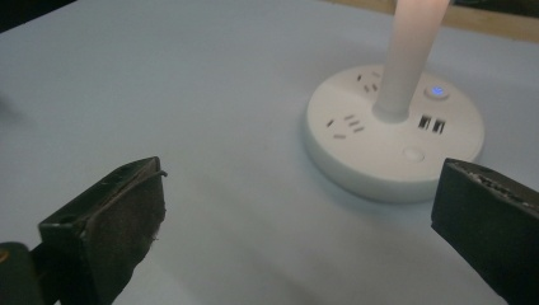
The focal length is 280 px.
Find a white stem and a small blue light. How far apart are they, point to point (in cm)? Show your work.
White stem: pixel (412, 51), depth: about 14.7 cm
Small blue light: pixel (436, 92), depth: about 19.7 cm
Gap across the image: about 4.5 cm
Depth gap = 19.7 - 14.7 = 5.0 cm
Straight-line distance = sqrt(gap across the image^2 + depth gap^2) = sqrt(4.5^2 + 5.0^2) = 6.7 cm
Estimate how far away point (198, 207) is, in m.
0.19
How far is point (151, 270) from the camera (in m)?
0.17
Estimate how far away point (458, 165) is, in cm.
7.9
